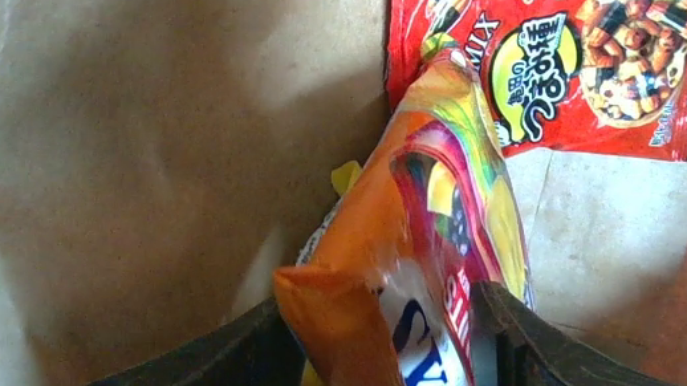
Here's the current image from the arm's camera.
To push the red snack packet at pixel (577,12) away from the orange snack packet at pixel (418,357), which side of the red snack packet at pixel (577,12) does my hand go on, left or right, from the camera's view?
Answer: Left.
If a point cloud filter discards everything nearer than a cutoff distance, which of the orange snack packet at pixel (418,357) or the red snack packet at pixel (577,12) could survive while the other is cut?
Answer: The red snack packet.
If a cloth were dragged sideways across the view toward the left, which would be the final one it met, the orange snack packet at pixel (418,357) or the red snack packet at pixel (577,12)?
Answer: The orange snack packet.
